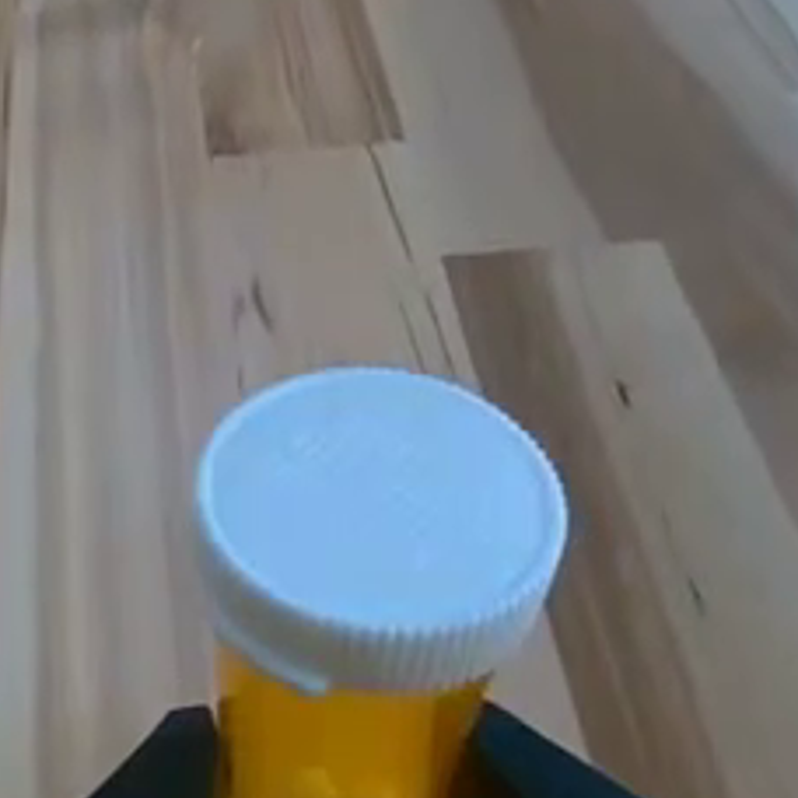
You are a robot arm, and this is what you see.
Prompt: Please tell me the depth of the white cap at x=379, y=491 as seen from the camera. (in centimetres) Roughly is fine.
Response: 8 cm

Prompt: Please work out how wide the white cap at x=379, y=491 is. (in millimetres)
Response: 25 mm

